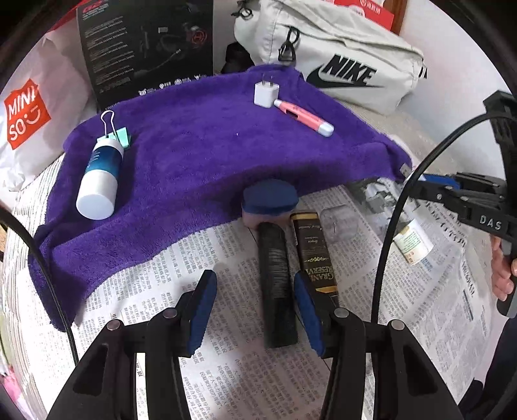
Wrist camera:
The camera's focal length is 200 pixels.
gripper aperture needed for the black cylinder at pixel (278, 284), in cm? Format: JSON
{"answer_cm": 1.9}
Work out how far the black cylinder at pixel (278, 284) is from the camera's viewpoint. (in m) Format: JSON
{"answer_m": 0.115}
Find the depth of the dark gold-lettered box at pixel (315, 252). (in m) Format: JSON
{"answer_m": 0.129}
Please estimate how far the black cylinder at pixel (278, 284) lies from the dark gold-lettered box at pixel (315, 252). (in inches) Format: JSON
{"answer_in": 1.4}
